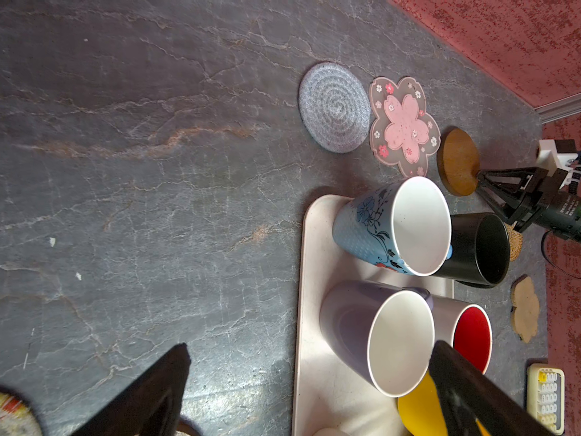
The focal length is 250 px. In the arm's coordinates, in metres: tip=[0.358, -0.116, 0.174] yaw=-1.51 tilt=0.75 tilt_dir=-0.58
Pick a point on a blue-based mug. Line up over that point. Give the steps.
Blue-based mug: at (390, 227)
Spot straight below the gripper: (227, 289)
Error right in the picture ≈ 0.104 m
Error up in the picture ≈ 0.052 m
Picture right, in the arm's axes = (cos(yaw), sin(yaw)) = (cos(-1.51), sin(-1.51)) = (0.061, -0.998)
Picture up, in the arm's axes = (-sin(yaw), cos(yaw)) = (0.998, 0.061)
Move = error right × picture right + error up × picture up = 0.104 × (0.061, -0.998) + 0.052 × (0.998, 0.061) = (0.058, -0.101) m
Goal = tip + move = (0.358, -0.116) + (0.058, -0.101) = (0.416, -0.217) m
Length of the move = √(0.058² + (-0.101)²) = 0.116 m
Lined up already (within 0.02 m)? 0.116 ≥ 0.02, so no
